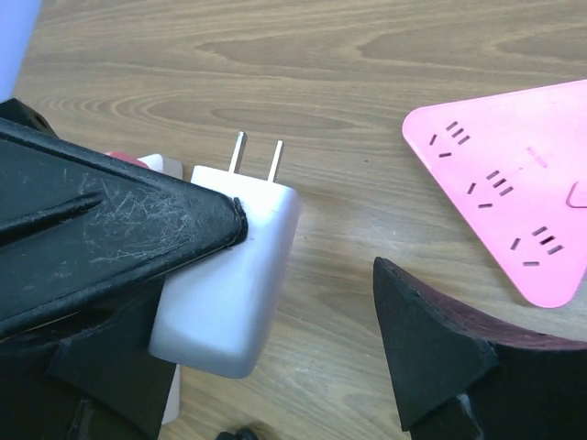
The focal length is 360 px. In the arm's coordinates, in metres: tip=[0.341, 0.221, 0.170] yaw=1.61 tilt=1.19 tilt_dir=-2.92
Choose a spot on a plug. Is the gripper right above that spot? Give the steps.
Plug: pixel (229, 275)
Spot straight below the gripper: (282, 269)
Error right in the picture ≈ 0.011 m, after correcting for the viewing angle (in raw pixels, the point is left of the landing spot)
Error up in the picture ≈ -0.008 m
Picture right, in the arm's axes = (cos(yaw), sin(yaw)) = (cos(1.61), sin(1.61)) = (-0.039, 0.999)
Picture up, in the arm's axes = (-sin(yaw), cos(yaw)) = (-0.999, -0.039)
Move = error right × picture right + error up × picture up = 0.011 × (-0.039, 0.999) + (-0.008) × (-0.999, -0.039) = (0.008, 0.011) m
New position = tip + move = (0.341, 0.221) + (0.008, 0.011) = (0.349, 0.232) m
Distance to move = √(0.008² + 0.011²) = 0.014 m
Lined up (within 0.02 m)? 0.014 < 0.02, so yes
